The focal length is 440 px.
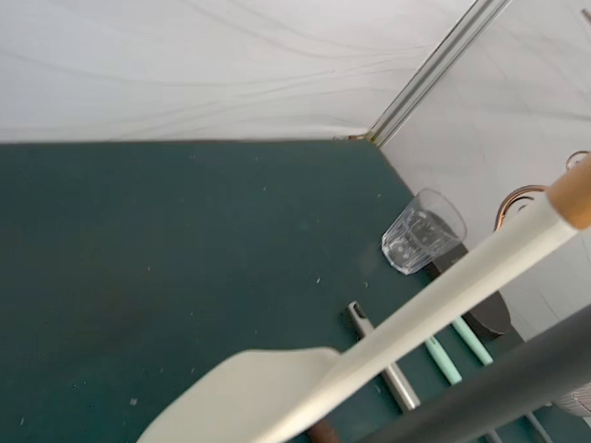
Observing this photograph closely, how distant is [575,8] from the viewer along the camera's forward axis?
61.9cm

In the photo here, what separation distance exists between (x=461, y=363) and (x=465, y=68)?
447 mm

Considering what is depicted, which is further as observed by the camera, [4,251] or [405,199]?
[405,199]

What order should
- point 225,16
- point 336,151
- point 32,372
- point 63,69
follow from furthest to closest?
1. point 336,151
2. point 225,16
3. point 63,69
4. point 32,372

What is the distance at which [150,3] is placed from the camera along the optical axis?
374 millimetres

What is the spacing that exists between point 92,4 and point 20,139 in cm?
13.1

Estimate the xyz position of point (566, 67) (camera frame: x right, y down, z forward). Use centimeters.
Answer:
(39.4, -21.0, 63.6)

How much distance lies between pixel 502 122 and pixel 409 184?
18.7cm

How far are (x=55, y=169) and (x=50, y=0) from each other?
0.423 ft

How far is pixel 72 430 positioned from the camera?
0.913ft

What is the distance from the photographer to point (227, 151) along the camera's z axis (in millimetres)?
543

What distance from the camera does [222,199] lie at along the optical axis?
1.593 ft

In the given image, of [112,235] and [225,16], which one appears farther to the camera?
[225,16]

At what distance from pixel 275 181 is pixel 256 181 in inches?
1.25

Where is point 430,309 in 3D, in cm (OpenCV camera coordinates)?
(4.8, 2.9, 15.6)

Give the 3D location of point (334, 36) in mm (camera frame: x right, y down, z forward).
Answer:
(48, -216, 550)

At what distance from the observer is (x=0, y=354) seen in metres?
0.28

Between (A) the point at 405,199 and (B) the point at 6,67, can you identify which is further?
(A) the point at 405,199

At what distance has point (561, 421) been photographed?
1.964 ft

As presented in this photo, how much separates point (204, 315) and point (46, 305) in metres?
0.12

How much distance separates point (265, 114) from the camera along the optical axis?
593 mm

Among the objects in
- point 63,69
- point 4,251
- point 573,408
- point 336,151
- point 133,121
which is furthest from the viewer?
point 336,151

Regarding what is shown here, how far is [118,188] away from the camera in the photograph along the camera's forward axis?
41.4 cm
